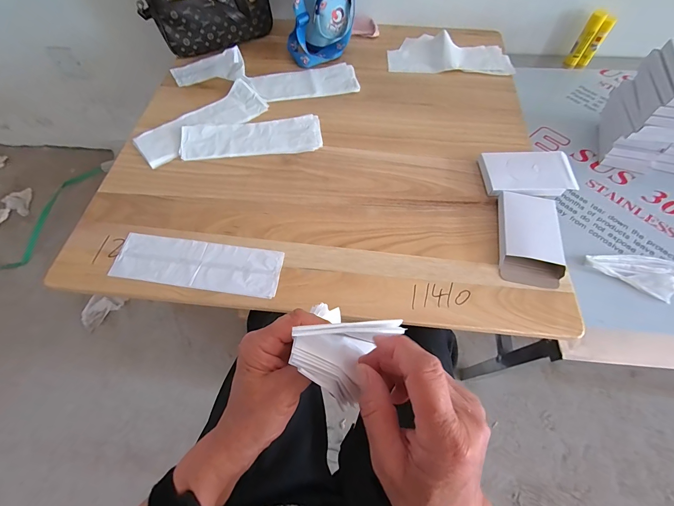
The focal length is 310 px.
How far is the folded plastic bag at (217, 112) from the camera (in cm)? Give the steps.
Edge pixels: (143, 156), (256, 92)
Real size: about 25.4 cm
Apparent size = sqrt((256 - 143)^2 + (156 - 92)^2) = 130 px
Depth = focal length * real size / apparent size = 310 * 25.4 / 130 = 60.6 cm
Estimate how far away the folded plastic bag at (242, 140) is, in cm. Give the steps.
Edge pixels: (179, 146), (321, 132)
Real size: about 27.2 cm
Apparent size = sqrt((321 - 179)^2 + (146 - 132)^2) = 143 px
Depth = focal length * real size / apparent size = 310 * 27.2 / 143 = 59.0 cm
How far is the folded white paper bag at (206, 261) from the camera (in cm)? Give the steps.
Edge pixels: (117, 253), (279, 275)
Real size: about 24.9 cm
Apparent size = sqrt((279 - 117)^2 + (275 - 253)^2) = 163 px
Depth = focal length * real size / apparent size = 310 * 24.9 / 163 = 47.4 cm
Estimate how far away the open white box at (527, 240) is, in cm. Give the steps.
Edge pixels: (531, 195), (532, 286)
Real size: about 14.0 cm
Apparent size = sqrt((532 - 531)^2 + (286 - 195)^2) = 91 px
Depth = focal length * real size / apparent size = 310 * 14.0 / 91 = 47.7 cm
